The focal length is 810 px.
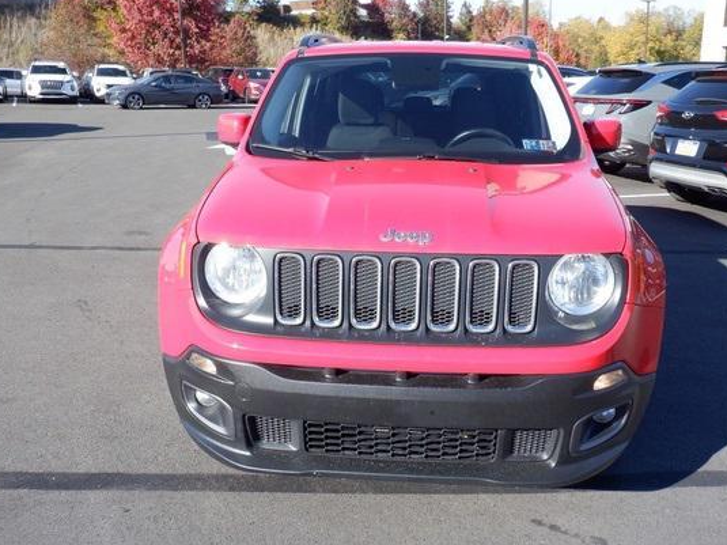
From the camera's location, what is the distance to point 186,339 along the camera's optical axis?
3.09 m

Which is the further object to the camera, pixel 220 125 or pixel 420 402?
pixel 220 125

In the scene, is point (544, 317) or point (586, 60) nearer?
point (544, 317)

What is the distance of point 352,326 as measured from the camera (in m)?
2.96

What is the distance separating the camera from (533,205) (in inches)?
127

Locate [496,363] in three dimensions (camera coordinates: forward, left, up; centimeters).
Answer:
(284, -47, -32)

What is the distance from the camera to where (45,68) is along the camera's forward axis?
3428 centimetres

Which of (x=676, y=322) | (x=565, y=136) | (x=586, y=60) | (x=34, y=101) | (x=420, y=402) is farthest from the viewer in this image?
(x=586, y=60)

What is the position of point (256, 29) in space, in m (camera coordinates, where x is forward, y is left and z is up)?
(61.88, 8.12, 18.40)

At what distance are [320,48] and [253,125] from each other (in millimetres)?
858

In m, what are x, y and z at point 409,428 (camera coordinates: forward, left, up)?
(2.92, -0.17, -0.56)

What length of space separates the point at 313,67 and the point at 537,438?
2682mm

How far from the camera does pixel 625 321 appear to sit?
2.98 m

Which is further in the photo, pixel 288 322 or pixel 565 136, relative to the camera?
pixel 565 136

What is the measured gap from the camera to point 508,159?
395cm

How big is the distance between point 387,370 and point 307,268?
48 centimetres

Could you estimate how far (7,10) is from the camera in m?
58.4

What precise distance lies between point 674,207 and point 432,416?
27.0ft

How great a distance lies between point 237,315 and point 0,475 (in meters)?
1.42

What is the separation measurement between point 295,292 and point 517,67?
237 centimetres

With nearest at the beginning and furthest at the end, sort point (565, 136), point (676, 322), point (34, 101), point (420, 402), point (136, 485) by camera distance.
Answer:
point (420, 402)
point (136, 485)
point (565, 136)
point (676, 322)
point (34, 101)

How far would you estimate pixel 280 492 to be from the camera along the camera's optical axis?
3.43 m

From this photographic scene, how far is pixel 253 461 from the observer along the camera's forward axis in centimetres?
307
